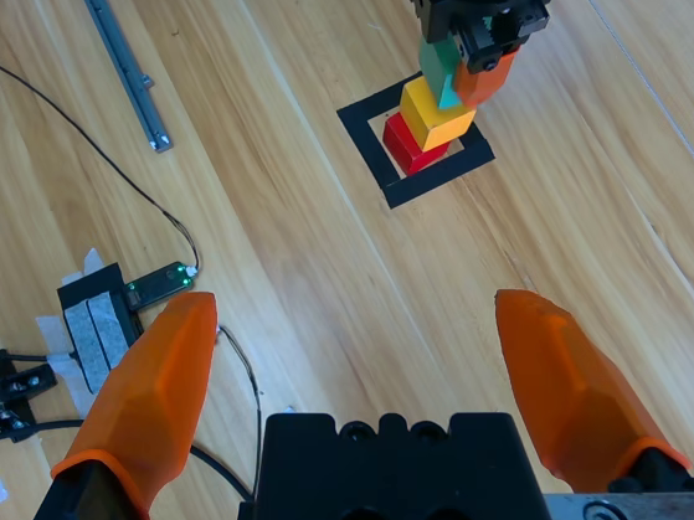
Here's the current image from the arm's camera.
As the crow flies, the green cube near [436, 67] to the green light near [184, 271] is 247 millimeters.
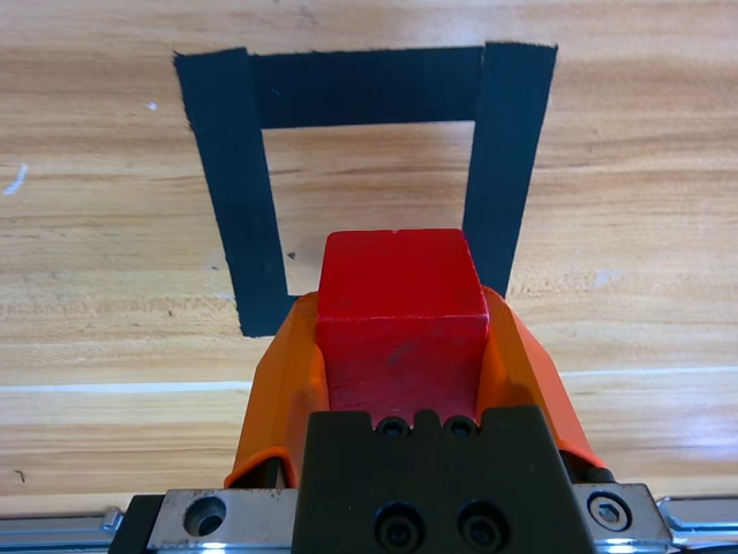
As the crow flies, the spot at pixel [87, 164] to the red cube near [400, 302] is 107 millimeters.
